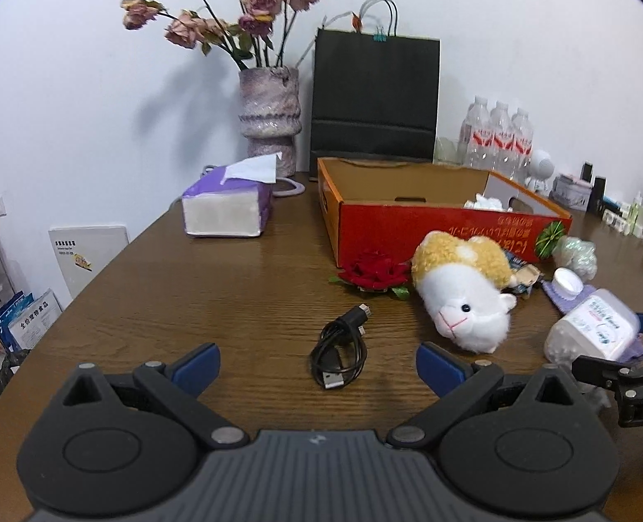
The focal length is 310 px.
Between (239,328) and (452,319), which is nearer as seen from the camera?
(452,319)

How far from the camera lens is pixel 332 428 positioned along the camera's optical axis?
6.35 inches

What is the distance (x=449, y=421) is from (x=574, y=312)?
0.213 m

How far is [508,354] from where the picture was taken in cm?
20.9

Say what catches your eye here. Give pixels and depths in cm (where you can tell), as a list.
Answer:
- black paper bag (374, 99): 54.8 cm
- purple tissue pack (230, 202): 35.4 cm
- clear cotton-swab tub (589, 330)
- red fabric flower (374, 275): 26.1 cm
- coiled black cable (341, 351)
- red cardboard box (386, 231): 29.9 cm

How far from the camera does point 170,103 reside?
0.646 metres

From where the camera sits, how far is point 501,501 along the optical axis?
3.3 cm

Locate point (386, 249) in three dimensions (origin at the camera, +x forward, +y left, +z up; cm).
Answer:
(31.0, -6.6, 1.2)

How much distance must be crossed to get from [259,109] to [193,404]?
1.931 ft

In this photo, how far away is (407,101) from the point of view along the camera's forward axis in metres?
0.540

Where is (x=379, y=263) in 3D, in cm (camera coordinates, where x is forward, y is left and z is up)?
(26.5, -5.1, -0.2)

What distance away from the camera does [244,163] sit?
39.2cm

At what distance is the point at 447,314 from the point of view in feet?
0.650

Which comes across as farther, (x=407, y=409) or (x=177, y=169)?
(x=177, y=169)

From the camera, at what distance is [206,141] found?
0.698 meters

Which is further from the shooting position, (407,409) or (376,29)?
(376,29)

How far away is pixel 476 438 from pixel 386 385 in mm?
145

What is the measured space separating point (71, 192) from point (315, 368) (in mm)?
1037
